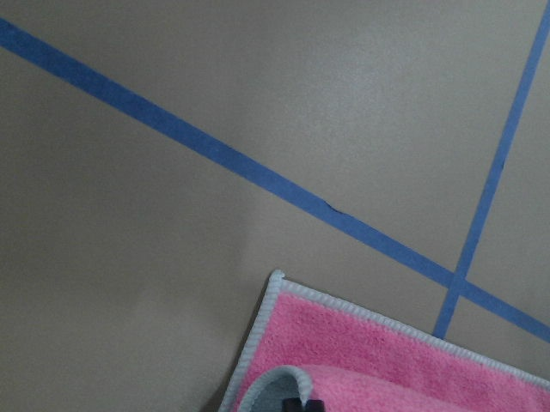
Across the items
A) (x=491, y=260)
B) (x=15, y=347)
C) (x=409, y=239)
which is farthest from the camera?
(x=491, y=260)

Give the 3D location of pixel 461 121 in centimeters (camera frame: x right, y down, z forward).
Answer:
(11.6, -5.3, 24.6)

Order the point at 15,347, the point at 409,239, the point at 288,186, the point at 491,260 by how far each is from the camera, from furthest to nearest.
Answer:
the point at 491,260 > the point at 409,239 > the point at 288,186 > the point at 15,347

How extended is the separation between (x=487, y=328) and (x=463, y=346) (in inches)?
0.87

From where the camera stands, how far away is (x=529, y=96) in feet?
0.88

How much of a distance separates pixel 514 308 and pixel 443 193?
9.7cm

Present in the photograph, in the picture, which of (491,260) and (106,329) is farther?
(491,260)

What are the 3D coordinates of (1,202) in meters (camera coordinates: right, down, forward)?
(-0.109, -0.002, 0.159)

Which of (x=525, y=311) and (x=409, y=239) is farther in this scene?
(x=525, y=311)

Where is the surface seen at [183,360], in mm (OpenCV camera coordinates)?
(-42, 71, 185)

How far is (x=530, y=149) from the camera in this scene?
269 millimetres

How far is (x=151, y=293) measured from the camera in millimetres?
180

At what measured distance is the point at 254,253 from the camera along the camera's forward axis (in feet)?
0.65

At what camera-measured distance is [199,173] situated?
18.8 centimetres

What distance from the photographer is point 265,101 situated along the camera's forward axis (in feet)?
0.65

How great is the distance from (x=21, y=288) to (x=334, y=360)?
0.15m

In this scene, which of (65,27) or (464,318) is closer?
(65,27)

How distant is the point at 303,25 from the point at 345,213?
0.331 ft

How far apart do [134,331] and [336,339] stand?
10.2 centimetres

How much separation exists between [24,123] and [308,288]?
0.15 metres

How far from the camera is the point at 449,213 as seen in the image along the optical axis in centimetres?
24.2

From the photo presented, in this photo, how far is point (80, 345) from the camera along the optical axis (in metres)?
0.17

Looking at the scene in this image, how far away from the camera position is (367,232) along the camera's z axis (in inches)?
8.70
